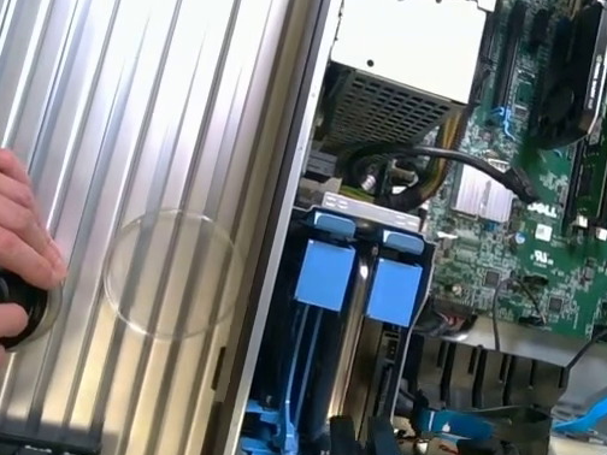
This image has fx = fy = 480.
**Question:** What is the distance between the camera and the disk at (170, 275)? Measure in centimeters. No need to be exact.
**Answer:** It's about 35 cm away.

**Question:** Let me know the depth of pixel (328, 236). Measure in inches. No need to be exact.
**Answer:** Approximately 8 in.

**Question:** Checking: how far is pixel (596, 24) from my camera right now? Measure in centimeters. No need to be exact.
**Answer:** The camera is 31 cm from pixel (596, 24).

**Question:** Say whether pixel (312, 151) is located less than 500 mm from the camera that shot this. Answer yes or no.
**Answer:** yes

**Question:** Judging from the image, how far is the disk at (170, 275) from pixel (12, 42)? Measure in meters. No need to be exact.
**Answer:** Approximately 0.20 m.

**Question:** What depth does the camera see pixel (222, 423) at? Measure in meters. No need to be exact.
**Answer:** Somewhere near 0.18 m.

